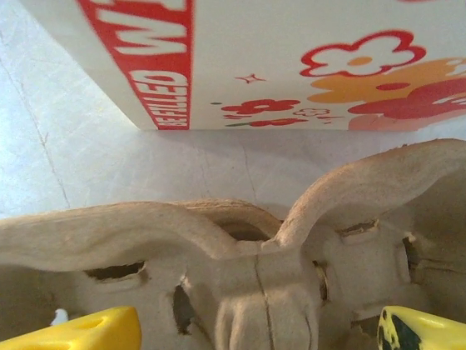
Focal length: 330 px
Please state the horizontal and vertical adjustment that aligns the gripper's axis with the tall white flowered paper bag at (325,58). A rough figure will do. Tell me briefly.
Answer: Move 2 cm right and 7 cm up.
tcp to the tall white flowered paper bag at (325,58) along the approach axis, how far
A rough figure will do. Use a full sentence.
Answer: In the pointing direction, the distance still to close between the jaws and the tall white flowered paper bag at (325,58) is 3 cm.
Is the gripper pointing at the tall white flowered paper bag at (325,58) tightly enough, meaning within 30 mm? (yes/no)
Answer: No
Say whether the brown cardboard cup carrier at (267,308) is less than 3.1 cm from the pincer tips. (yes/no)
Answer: Yes
